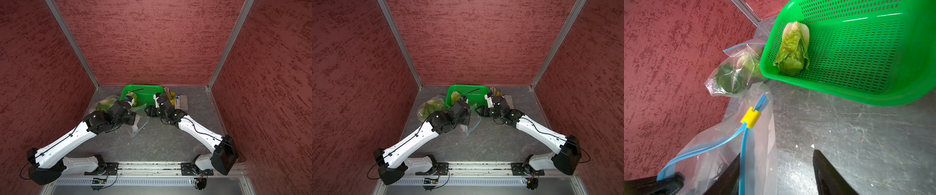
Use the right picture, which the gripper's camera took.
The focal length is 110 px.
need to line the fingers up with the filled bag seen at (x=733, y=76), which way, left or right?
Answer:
Left, as far as I can tell.
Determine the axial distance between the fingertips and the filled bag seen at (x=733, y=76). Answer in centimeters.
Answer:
Approx. 30.6 centimeters.
